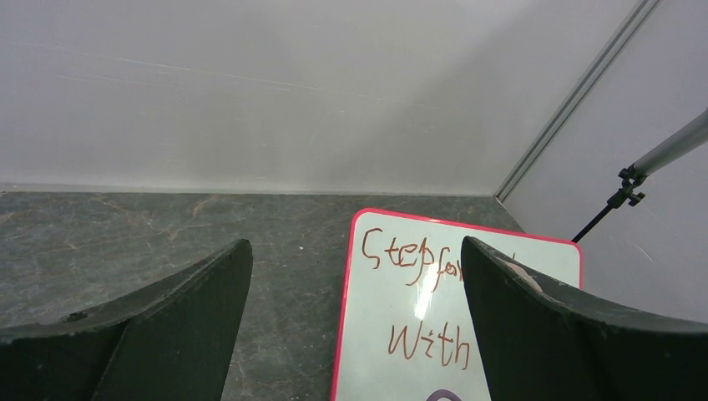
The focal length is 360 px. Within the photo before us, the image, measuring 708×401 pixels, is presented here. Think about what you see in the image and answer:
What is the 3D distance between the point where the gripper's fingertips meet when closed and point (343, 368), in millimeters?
344

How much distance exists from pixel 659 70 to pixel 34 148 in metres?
1.174

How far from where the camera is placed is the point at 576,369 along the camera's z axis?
0.069 m

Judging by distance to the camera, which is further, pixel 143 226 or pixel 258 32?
pixel 143 226

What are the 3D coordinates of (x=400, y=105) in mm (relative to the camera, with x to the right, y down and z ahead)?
(85, -200, 751)

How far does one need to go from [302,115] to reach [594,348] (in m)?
0.673

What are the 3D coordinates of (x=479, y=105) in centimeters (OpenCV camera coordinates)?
(27.5, -22.0, 82.5)

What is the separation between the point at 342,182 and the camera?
849 mm

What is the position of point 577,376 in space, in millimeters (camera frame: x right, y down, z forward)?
(42, 34, 69)

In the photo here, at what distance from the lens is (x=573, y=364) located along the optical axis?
0.229 feet

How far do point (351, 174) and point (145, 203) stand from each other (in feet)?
1.377

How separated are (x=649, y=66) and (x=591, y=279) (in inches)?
19.22

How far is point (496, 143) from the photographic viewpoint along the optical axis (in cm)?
93.5

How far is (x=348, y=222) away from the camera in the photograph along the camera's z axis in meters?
0.777

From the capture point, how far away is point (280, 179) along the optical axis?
30.81 inches

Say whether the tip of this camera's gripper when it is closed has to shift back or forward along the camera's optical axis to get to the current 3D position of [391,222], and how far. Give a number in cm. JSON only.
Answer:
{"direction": "forward", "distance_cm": 33.5}

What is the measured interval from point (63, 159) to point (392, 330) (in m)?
0.603

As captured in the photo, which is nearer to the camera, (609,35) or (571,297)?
(571,297)

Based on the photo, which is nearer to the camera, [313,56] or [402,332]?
[402,332]

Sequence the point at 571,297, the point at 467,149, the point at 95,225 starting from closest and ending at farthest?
the point at 571,297 → the point at 95,225 → the point at 467,149

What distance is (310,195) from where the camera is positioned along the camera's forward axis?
2.642 ft

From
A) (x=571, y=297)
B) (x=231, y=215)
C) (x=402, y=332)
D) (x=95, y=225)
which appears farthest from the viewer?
(x=231, y=215)

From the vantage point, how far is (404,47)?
0.663 metres

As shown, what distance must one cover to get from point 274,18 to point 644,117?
2.559ft

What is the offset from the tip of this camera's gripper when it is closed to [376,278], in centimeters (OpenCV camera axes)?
(2.3, 8.1, 31.8)

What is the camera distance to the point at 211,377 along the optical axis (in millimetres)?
108

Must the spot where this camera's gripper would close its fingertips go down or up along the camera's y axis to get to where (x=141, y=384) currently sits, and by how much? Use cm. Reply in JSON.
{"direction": "down", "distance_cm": 2.0}
